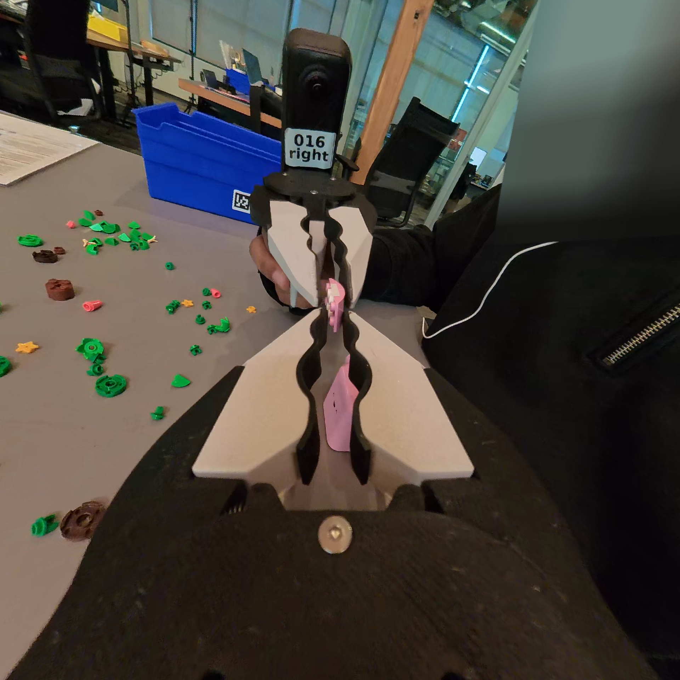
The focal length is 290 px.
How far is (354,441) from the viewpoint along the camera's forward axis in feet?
0.255

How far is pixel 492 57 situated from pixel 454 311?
6640mm

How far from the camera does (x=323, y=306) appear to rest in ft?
0.487

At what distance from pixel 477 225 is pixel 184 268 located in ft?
1.190

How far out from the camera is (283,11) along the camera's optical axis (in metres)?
4.777

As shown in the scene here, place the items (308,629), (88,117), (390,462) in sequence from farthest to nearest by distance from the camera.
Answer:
(88,117), (390,462), (308,629)

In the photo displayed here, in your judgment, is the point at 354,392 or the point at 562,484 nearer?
the point at 354,392

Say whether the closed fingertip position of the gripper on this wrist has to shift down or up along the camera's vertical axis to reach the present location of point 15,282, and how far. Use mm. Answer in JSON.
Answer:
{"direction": "up", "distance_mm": 32}

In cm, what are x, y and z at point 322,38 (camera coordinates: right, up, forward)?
(-1.1, 19.0, 17.9)

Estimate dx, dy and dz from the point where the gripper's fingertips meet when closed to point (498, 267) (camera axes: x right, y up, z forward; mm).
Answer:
(163, 61, 141)

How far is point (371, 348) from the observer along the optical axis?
0.105 meters

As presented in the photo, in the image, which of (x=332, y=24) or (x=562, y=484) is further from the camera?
(x=332, y=24)

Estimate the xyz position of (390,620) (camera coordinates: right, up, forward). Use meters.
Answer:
(0.007, -0.040, 0.041)

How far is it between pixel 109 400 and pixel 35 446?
3.9 centimetres

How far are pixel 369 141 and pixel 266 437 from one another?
295.3 centimetres

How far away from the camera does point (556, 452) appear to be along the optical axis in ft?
0.720

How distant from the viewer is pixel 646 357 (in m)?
0.192

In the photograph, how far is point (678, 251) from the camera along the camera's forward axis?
19.0 centimetres

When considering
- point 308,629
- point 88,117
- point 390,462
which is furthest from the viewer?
point 88,117

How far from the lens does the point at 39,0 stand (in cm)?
124.1

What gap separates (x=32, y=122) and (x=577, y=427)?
85.9 cm

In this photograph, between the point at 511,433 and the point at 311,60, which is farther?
the point at 511,433

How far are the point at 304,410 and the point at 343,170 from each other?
6.378ft

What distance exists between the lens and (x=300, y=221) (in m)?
0.187

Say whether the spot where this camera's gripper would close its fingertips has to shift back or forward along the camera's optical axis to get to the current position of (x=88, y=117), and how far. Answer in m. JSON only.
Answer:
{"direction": "forward", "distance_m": 1.620}

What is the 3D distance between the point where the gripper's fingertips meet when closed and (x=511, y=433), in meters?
0.197

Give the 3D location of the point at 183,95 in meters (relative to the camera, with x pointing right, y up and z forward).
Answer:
(-2.610, 4.085, 4.773)
